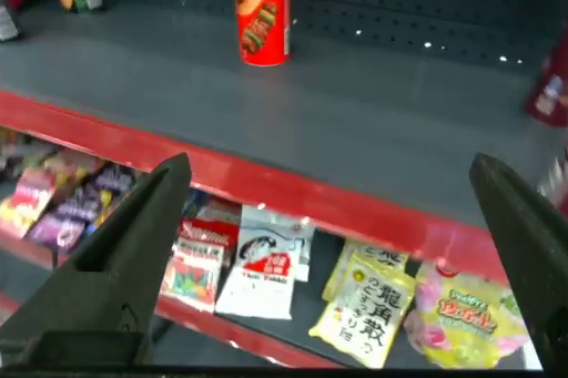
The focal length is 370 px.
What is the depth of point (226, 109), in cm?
39.8
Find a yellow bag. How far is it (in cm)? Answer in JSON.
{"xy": [357, 326], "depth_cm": 64.2}
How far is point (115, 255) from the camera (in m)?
0.08
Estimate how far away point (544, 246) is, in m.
0.09
